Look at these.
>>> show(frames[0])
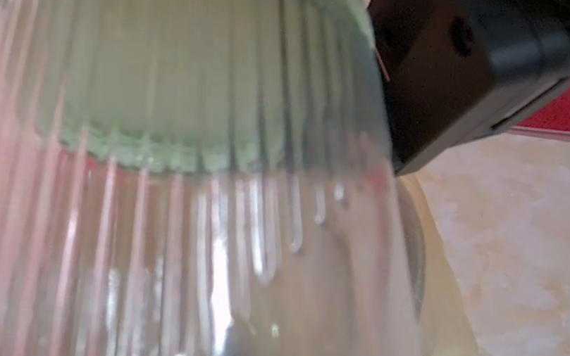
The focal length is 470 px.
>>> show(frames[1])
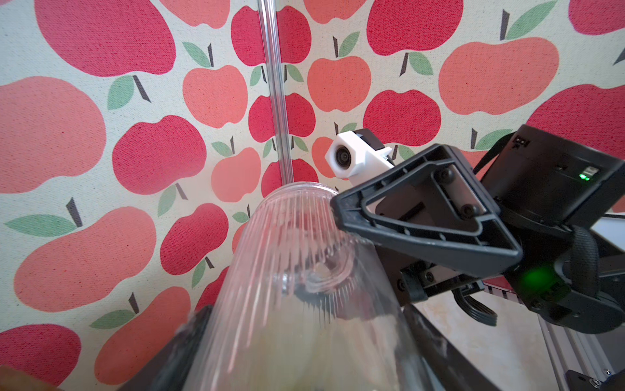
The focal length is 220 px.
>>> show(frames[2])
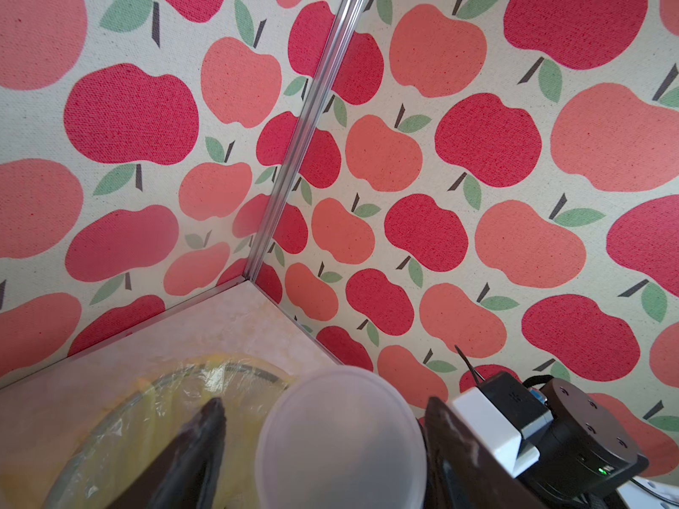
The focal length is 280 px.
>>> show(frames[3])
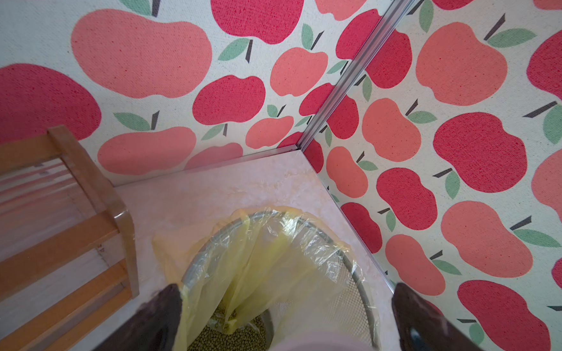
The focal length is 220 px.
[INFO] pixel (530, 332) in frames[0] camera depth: 50.1 cm
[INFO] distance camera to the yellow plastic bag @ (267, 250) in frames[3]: 28.5 cm
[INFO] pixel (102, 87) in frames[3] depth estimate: 33.1 cm
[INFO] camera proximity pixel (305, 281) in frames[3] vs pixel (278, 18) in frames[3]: pixel (305, 281) in frames[3]
